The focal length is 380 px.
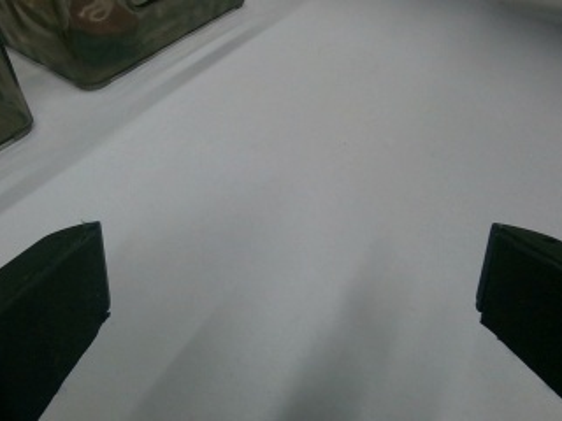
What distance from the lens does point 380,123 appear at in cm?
21.7

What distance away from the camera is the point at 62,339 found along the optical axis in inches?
2.63

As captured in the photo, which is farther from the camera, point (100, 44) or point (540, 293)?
point (100, 44)

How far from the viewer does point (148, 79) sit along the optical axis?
212 mm

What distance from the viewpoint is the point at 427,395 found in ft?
0.424

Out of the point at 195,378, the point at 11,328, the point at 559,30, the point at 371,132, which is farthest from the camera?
the point at 559,30

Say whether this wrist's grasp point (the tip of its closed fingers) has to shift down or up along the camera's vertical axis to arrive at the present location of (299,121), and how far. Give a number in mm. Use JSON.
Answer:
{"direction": "up", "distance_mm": 56}

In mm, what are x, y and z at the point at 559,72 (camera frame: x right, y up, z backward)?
(198, 98, -282)

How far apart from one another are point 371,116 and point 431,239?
8.3cm

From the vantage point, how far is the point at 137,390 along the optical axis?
116 mm

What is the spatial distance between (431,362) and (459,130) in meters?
0.141

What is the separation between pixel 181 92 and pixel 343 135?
3.63 inches

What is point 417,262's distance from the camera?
162 millimetres

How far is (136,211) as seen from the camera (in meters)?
0.156

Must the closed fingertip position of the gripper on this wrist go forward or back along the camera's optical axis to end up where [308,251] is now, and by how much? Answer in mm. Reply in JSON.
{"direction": "forward", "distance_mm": 43}

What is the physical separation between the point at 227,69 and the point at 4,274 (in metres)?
0.194

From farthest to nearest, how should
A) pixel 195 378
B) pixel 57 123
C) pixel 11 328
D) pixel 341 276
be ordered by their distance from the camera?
1. pixel 57 123
2. pixel 341 276
3. pixel 195 378
4. pixel 11 328

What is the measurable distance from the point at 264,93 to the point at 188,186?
82 millimetres

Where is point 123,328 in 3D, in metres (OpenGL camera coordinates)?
(-0.054, -0.040, -0.127)

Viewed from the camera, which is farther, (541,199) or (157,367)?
(541,199)

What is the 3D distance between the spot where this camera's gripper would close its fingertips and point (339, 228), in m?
0.058

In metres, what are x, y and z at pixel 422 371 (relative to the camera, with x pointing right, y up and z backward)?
(0.049, -0.056, -0.134)

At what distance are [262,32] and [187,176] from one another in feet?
0.472

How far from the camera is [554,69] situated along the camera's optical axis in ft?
0.931

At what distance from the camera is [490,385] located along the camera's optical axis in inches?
5.32

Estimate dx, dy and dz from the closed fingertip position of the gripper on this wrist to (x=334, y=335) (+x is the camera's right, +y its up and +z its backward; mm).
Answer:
(16, -37, -23)
